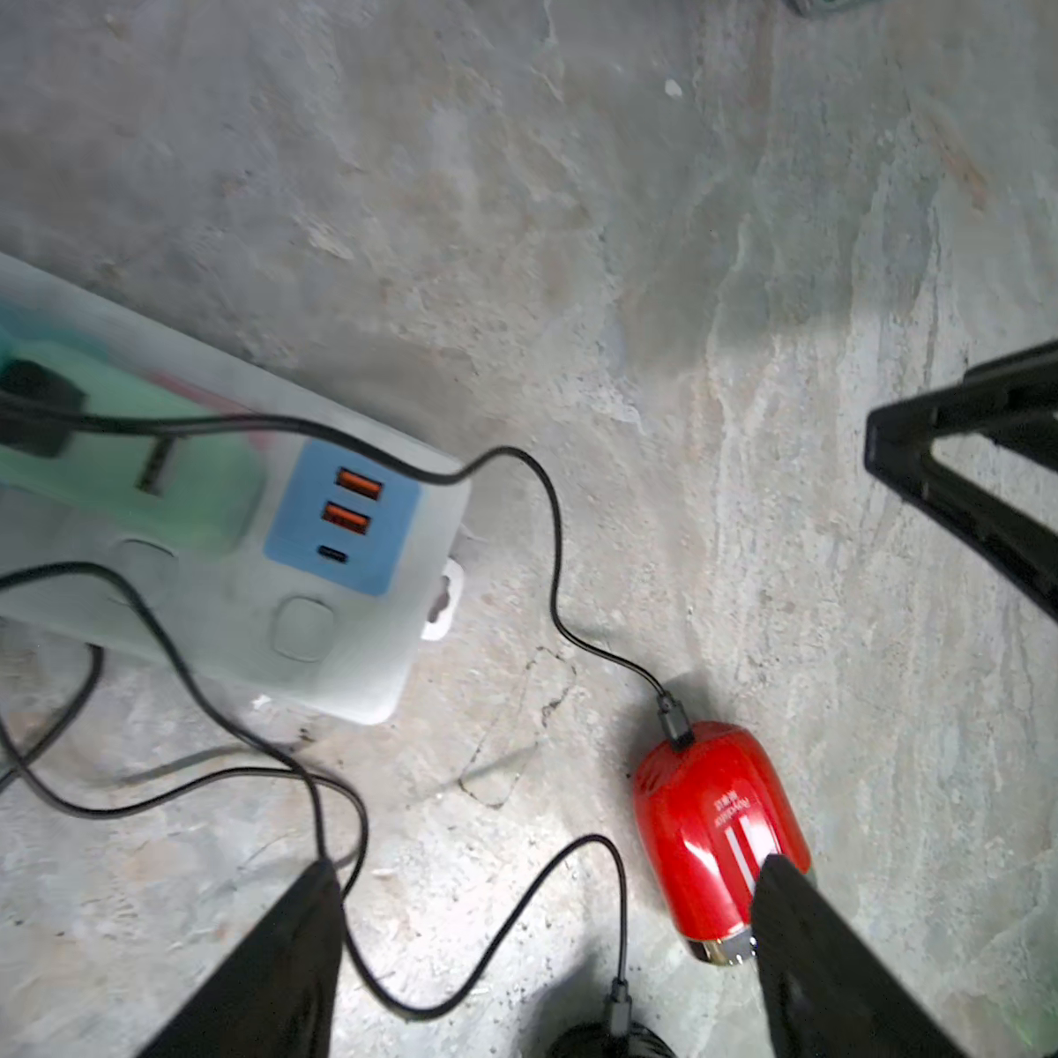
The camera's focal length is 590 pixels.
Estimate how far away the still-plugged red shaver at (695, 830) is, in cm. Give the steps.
True size: about 5.2 cm
Opposite edges: (646, 850), (785, 796)
Size in pixels = sqrt((785 - 646)^2 + (850 - 796)^2) = 149 px
Distance from the camera = focal length * true size / size in pixels = 590 * 5.2 / 149 = 20.6 cm
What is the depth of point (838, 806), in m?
0.251
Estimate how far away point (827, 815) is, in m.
0.248
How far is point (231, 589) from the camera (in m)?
0.159
